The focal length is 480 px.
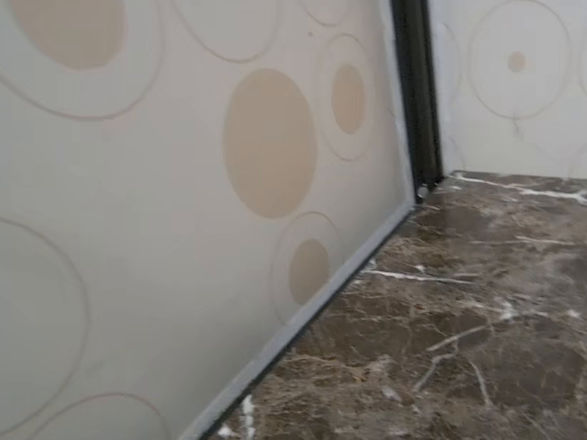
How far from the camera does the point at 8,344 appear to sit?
26.8 cm

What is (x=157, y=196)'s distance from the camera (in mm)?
326

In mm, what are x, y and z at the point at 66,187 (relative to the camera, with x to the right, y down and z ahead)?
(-115, -13, 288)

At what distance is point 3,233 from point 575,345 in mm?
313

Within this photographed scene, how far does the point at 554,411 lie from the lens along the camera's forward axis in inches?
8.79

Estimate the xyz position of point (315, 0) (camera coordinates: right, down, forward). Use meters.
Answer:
(0.023, -0.166, 0.428)

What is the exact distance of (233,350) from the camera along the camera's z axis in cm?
37.9

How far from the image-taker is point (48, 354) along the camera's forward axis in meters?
0.282

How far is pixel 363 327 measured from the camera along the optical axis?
1.083ft

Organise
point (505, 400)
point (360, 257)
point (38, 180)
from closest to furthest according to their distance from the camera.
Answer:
1. point (505, 400)
2. point (38, 180)
3. point (360, 257)

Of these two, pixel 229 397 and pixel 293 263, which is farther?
pixel 293 263

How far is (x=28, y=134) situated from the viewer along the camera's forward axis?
274 mm

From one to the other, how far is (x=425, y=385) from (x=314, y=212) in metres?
0.211

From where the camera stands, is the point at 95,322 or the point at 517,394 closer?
the point at 517,394

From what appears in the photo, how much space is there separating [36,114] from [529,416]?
0.949ft

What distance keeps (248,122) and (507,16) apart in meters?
0.282

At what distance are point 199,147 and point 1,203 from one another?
0.119 metres

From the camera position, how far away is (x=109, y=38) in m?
0.302

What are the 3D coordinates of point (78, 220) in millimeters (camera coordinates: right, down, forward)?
(-113, 3, 293)

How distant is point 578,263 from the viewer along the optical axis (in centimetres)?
32.3

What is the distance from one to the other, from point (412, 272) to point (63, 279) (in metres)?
0.232

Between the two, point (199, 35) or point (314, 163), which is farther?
point (314, 163)

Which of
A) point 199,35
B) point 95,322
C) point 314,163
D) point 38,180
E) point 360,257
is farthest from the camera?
point 360,257
